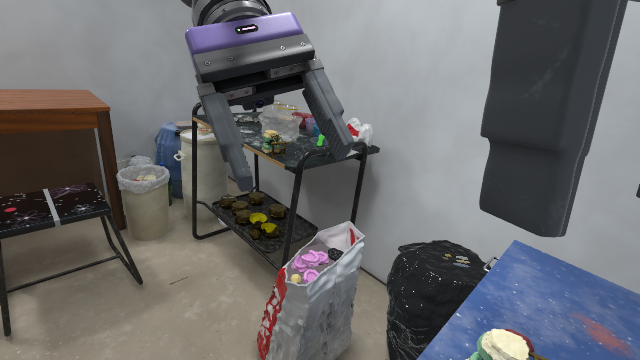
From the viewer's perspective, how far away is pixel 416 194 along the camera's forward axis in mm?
1522

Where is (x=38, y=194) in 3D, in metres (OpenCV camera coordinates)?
(-1.270, 0.065, 1.377)

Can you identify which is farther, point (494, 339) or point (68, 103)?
point (68, 103)

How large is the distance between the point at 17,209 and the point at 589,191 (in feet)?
7.162

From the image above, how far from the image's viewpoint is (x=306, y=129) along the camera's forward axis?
165.8 centimetres

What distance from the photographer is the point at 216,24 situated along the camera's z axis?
246 mm

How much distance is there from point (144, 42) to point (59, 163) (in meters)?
0.995

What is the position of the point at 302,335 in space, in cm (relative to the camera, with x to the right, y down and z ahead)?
(-5.7, 50.3, 98.8)

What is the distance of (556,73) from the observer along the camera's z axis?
0.284ft

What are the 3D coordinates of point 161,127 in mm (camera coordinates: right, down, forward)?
(-1165, -386, 2244)

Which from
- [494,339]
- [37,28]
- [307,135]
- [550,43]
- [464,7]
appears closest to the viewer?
[550,43]

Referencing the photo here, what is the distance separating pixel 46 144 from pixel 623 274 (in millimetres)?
2927

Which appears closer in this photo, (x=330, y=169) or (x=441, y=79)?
(x=441, y=79)

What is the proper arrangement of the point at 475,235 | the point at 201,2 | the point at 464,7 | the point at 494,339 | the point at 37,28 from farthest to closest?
1. the point at 37,28
2. the point at 475,235
3. the point at 464,7
4. the point at 494,339
5. the point at 201,2

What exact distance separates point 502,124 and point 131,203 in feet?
6.627

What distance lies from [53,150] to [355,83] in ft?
6.375

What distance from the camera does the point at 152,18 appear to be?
2.146 metres

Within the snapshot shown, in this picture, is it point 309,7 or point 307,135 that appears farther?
point 309,7

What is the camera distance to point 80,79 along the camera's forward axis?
1991 mm

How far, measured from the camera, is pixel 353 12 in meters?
1.574

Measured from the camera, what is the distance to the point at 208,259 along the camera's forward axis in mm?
1790

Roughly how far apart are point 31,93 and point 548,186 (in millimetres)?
2372

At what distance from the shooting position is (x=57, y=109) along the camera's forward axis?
1503mm
